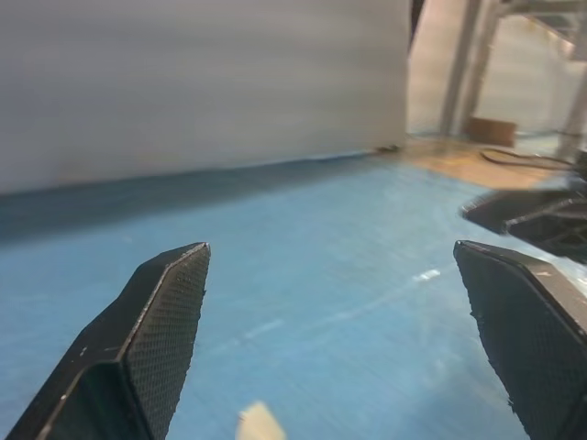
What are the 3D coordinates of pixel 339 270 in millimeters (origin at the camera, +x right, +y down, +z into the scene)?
(40, 41, 316)

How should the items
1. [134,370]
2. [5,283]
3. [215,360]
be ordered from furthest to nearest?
[5,283] > [215,360] > [134,370]

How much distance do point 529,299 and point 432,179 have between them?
0.594 metres

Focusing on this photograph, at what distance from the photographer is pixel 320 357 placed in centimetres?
21.9

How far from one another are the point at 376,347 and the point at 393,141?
2.443ft

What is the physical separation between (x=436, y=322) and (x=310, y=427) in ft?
0.423

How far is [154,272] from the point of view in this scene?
0.255 feet

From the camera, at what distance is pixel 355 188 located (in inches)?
21.43

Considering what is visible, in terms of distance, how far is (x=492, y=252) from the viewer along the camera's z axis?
0.086 meters

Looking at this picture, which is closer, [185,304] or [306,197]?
[185,304]

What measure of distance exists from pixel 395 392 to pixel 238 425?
87 mm

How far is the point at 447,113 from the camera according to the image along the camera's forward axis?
1099 mm

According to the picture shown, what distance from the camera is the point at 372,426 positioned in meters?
0.177

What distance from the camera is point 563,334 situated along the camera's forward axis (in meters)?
0.063

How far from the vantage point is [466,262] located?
97mm

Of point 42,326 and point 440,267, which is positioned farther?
point 440,267

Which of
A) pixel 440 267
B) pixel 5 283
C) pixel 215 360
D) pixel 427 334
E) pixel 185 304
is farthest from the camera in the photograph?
pixel 440 267

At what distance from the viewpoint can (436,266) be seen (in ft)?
1.100

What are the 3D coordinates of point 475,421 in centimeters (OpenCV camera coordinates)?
(9.3, 10.2, 18.3)

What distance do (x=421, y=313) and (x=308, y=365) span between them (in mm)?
104

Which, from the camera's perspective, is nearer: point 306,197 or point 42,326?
point 42,326

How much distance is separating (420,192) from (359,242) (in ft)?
0.750

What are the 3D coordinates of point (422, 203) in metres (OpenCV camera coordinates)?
(0.177, -0.028, 0.498)
